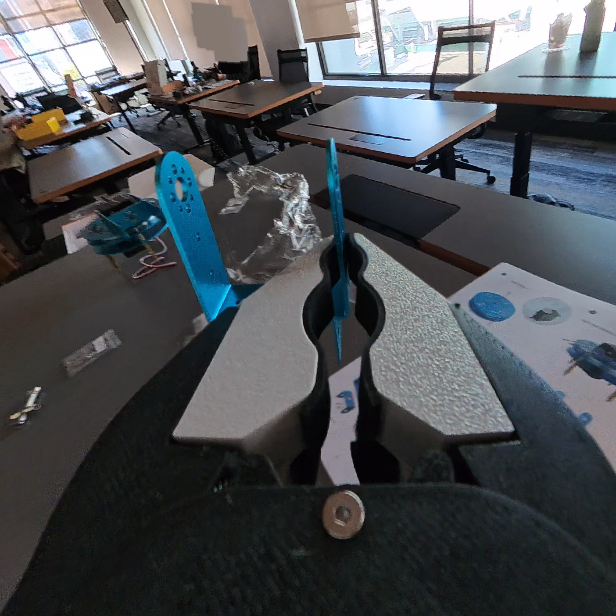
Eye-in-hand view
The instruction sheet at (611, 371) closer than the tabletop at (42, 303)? Yes
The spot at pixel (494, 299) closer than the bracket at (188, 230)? No
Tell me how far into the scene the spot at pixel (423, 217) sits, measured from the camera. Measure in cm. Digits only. 49.1
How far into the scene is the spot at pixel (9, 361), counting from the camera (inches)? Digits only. 20.5
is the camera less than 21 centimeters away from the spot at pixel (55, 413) No
